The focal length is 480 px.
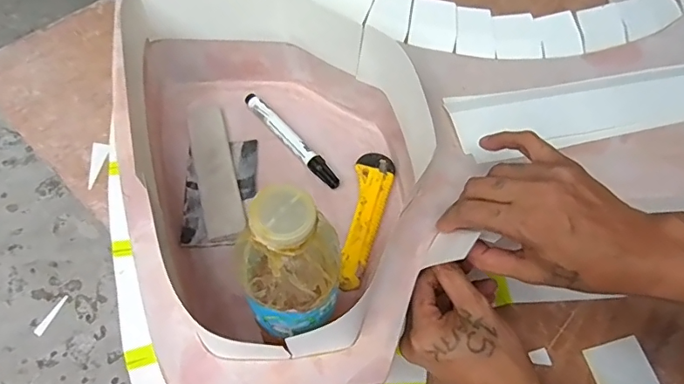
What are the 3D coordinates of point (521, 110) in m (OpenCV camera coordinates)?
(0.163, -0.074, 0.440)

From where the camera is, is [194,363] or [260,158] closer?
[194,363]

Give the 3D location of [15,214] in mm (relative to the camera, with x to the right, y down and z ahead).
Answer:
(-519, 35, 771)

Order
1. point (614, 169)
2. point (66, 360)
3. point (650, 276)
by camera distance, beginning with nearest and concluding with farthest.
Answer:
point (650, 276) → point (614, 169) → point (66, 360)

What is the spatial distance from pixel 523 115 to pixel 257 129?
26.4 cm

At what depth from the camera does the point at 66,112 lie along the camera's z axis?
1.915ft

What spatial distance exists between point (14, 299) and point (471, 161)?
2.201ft

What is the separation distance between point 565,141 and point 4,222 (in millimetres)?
805

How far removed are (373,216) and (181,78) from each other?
0.864 ft

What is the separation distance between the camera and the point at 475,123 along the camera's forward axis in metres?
0.431

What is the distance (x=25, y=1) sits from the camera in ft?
3.375

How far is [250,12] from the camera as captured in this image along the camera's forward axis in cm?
46.0

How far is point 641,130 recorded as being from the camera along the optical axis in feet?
1.469

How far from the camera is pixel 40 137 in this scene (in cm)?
55.7

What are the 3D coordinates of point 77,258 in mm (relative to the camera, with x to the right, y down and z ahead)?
(-403, 102, 738)

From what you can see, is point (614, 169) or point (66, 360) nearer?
point (614, 169)

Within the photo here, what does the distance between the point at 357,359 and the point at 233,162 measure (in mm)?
244

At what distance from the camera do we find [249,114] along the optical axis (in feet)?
1.714

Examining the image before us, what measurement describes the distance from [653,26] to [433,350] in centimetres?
43.4

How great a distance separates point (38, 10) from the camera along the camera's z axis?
3.323ft

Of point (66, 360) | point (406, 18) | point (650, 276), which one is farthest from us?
point (66, 360)

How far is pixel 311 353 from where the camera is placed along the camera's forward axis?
0.331m

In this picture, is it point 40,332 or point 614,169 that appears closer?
point 614,169
